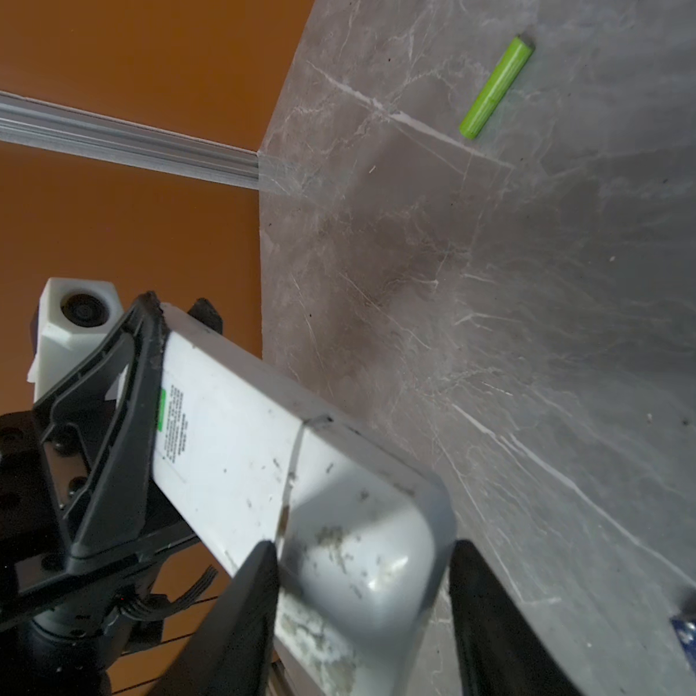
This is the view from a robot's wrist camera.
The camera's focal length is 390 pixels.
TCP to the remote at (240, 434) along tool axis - 0.022 meters.
